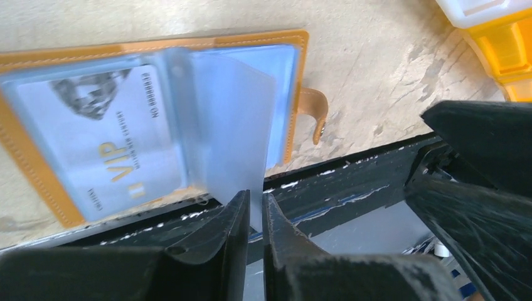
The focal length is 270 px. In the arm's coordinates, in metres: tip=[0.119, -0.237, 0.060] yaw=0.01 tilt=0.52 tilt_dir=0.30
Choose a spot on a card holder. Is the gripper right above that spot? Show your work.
Card holder: at (220, 76)
Spot straight below the gripper: (245, 181)
Offset right in the picture ~ 0.000 m
Offset up in the picture ~ 0.055 m
Picture right, in the arm's axes = (cos(yaw), sin(yaw)) = (cos(0.01), sin(0.01)) = (1.000, 0.010)
Picture up, in the arm's axes = (-sin(yaw), cos(yaw)) = (-0.010, 1.000)
Move = offset right * picture right + offset up * picture up = 0.000 * (1.000, 0.010) + 0.055 * (-0.010, 1.000) = (-0.001, 0.055) m
Goal = tip + move = (0.119, -0.237) + (-0.001, 0.055) = (0.118, -0.182) m
Distance to move = sqrt((-0.001)**2 + 0.055**2) = 0.055 m
Lined up (within 0.02 m)? 0.055 >= 0.02, so no
